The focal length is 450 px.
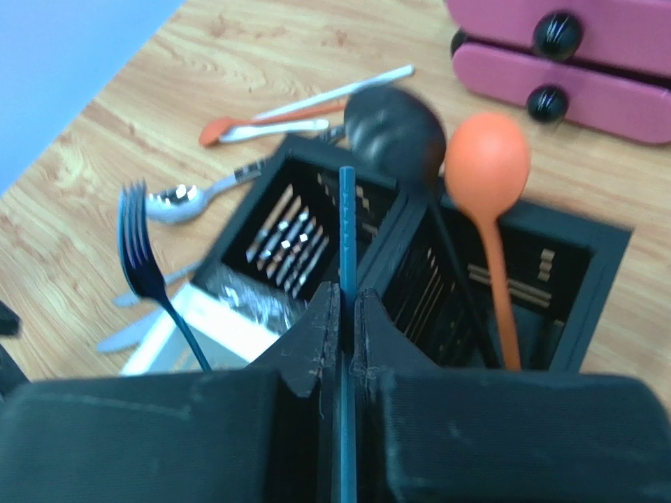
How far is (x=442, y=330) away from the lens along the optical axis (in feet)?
0.90

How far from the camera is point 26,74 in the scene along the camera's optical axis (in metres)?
0.59

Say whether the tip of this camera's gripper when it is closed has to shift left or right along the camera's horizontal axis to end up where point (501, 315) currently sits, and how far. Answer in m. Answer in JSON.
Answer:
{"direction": "right", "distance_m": 0.078}

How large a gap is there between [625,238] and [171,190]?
0.39 meters

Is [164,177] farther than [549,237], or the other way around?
[164,177]

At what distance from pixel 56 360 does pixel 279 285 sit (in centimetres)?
27.3

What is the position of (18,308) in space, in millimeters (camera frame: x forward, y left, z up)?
(475, 328, -59)

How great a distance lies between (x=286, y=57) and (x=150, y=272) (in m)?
0.37

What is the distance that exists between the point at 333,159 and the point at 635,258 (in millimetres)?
218

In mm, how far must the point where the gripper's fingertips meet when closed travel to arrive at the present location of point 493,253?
90

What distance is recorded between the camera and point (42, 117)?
624 millimetres

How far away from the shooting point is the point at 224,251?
0.807 feet

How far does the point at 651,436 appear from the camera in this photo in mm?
31

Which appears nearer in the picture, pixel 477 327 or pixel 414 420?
pixel 414 420

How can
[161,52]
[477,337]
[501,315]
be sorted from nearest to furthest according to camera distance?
[501,315], [477,337], [161,52]

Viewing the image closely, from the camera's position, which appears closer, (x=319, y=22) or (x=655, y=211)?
(x=655, y=211)

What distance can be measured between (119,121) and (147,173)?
0.11 metres

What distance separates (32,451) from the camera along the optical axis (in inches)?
1.27

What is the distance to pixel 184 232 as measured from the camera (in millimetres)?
445

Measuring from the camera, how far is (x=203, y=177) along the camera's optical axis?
1.547 feet

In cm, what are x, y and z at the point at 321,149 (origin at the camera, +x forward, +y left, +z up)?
(25.6, 0.8, 5.8)

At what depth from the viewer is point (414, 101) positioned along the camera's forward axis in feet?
0.69

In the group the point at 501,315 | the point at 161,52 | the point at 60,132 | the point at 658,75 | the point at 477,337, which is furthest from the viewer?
the point at 60,132

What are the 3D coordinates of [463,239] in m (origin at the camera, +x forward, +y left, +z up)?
(0.231, -0.066, 0.006)

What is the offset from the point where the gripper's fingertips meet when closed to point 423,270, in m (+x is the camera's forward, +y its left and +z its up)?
(0.084, -0.041, 0.007)

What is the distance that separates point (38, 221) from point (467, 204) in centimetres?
51.8

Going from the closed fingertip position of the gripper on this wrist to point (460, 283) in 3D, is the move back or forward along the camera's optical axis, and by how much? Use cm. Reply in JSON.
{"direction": "forward", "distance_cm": 7.6}
